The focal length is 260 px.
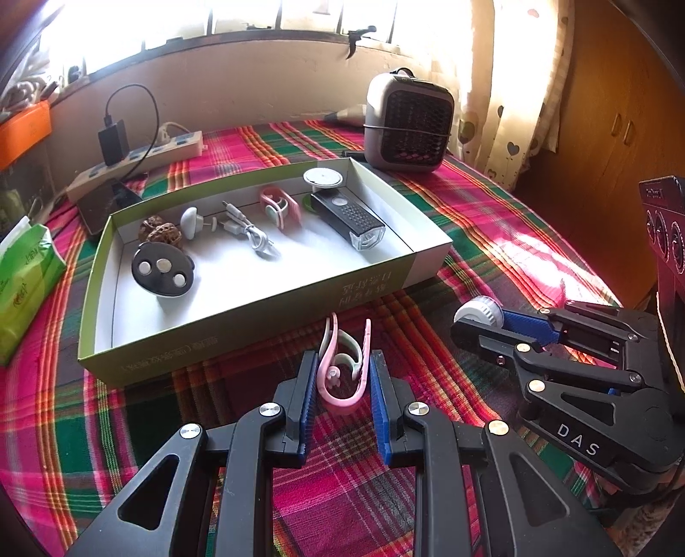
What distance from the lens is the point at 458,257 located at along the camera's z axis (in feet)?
0.69

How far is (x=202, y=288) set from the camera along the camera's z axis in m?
0.16

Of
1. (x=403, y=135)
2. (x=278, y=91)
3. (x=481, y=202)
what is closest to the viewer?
(x=403, y=135)

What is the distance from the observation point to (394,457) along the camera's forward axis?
0.213 feet

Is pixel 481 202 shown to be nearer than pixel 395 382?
No

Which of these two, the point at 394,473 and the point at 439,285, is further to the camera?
the point at 439,285

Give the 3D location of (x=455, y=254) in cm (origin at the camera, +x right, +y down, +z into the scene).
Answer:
(9.8, -3.2, 21.3)

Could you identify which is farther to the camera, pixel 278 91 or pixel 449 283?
pixel 278 91

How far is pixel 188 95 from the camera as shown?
1.108 ft

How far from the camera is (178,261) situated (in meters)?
0.15

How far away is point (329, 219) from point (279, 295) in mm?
106

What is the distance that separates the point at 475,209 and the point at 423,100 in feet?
0.49

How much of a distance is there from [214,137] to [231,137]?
1.39 inches

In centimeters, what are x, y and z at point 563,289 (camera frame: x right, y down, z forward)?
(23.5, -0.2, 20.9)

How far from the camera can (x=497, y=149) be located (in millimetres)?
687

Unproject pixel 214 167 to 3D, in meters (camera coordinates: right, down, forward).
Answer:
(-0.162, -0.156, 0.278)

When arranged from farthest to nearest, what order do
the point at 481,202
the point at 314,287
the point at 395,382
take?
1. the point at 481,202
2. the point at 314,287
3. the point at 395,382

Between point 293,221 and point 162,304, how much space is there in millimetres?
124

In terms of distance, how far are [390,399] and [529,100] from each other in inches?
37.73

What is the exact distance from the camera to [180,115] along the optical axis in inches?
14.12

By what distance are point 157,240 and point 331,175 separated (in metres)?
0.15

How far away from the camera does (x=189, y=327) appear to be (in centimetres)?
10.4

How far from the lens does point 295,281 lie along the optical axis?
0.17 meters
